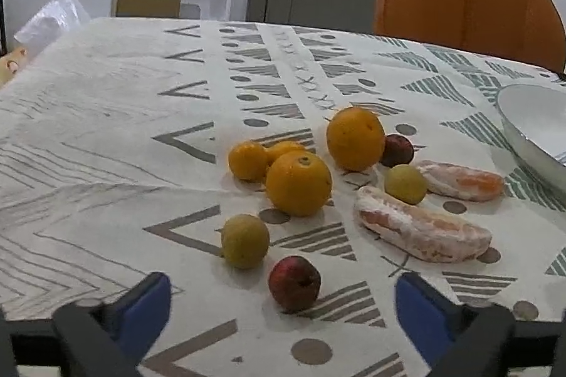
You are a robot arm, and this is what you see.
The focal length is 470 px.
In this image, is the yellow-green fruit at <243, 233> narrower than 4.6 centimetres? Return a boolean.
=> true
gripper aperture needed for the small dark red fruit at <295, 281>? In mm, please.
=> 25
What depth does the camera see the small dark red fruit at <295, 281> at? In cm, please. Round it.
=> 21
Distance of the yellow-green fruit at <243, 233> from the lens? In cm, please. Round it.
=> 23
